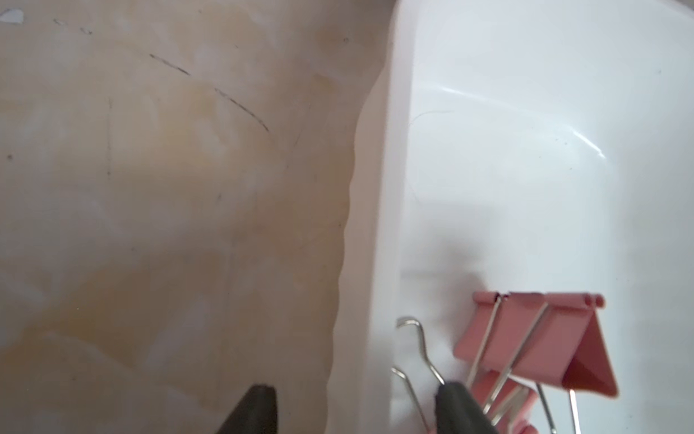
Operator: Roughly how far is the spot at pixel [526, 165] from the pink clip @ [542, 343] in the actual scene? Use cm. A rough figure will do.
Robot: 9 cm
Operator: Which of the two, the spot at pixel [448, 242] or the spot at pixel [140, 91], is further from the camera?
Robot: the spot at pixel [448, 242]
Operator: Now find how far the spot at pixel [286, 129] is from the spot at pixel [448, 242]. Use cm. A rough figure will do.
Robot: 8 cm
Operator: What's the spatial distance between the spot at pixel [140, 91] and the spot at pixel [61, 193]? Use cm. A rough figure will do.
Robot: 4 cm
